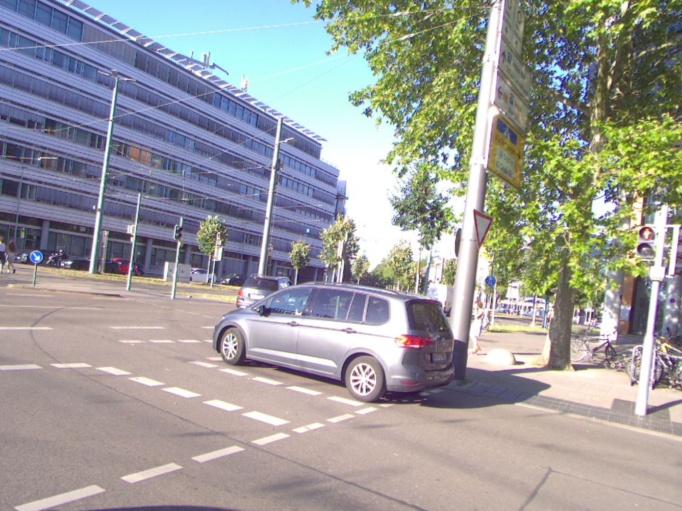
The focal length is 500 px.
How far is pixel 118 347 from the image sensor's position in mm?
9076

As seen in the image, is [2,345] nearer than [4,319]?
Yes

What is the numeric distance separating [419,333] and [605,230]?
6.62 meters

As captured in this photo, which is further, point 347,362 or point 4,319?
point 4,319

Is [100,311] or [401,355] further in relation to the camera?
[100,311]

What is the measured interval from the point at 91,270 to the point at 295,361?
33372 millimetres

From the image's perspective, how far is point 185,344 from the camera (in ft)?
34.5

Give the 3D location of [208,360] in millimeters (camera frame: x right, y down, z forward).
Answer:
(-2406, 1845, 9025)

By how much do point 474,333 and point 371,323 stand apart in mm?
8310

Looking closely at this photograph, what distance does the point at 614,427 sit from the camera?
7.92m

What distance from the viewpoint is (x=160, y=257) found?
62.8 metres

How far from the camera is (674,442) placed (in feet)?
23.9

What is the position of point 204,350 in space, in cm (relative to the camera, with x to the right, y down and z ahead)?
(-281, 188, 1019)

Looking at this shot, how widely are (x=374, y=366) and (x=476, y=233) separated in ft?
13.5

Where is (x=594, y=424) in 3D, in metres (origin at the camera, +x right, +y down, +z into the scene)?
(4.05, 2.60, 7.95)

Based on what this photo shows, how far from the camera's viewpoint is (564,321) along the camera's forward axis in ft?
44.0

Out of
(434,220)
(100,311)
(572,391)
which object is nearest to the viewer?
(572,391)

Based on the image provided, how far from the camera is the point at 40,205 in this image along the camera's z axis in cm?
4952

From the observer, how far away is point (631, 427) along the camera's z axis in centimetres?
797

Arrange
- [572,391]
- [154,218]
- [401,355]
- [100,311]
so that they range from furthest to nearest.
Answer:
[154,218], [100,311], [572,391], [401,355]

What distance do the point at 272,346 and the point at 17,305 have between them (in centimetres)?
883

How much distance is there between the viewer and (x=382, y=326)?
722 centimetres

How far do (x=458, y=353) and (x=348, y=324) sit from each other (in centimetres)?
172
